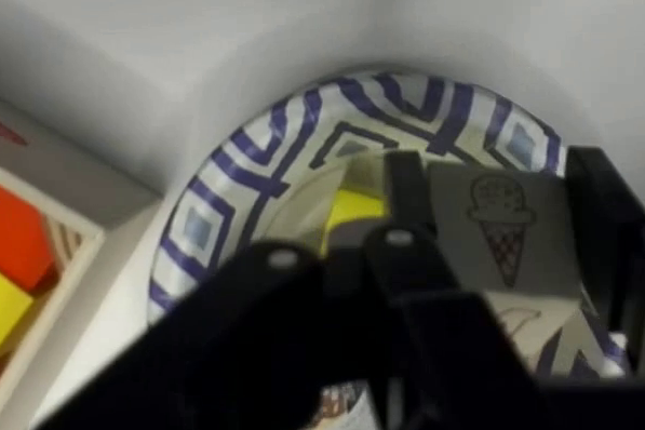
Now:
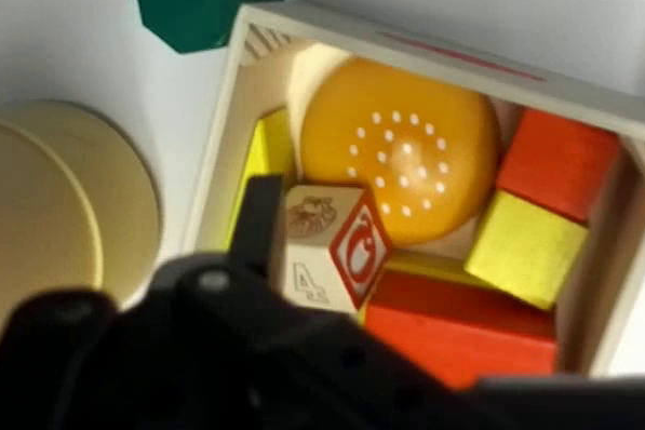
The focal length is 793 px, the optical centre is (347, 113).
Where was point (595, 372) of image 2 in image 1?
out of view
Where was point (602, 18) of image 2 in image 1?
[128, 101]
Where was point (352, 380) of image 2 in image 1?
on the gripper
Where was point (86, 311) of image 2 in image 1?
on the gripper
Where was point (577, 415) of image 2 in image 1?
on the gripper
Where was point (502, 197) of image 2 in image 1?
out of view
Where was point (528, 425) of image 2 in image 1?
on the gripper
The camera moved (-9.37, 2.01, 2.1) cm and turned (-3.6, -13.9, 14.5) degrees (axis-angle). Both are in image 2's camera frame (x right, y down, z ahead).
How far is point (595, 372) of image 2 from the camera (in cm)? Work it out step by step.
In image 1: out of view, so can't triangulate
Depth ≈ 21.9 cm
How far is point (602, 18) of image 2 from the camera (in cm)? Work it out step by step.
In image 1: (128, 101)
Lens distortion: small
Corrected for the turn = (128, 101) rotated by (3.6, 13.9, -14.5) degrees = (321, 82)
Disparity in x = 321 - 602 = -281 px
Pixels from centre = 321 - 347 = -26 px
Depth = (focal length × move right - pixels from centre × move ahead) / disparity = (793 × (-9.37) - (-26) × 2.1) / (-281) = (-7430.41 - (-54.6)) / (-281) = -7375.81 / (-281) = 26.2 cm
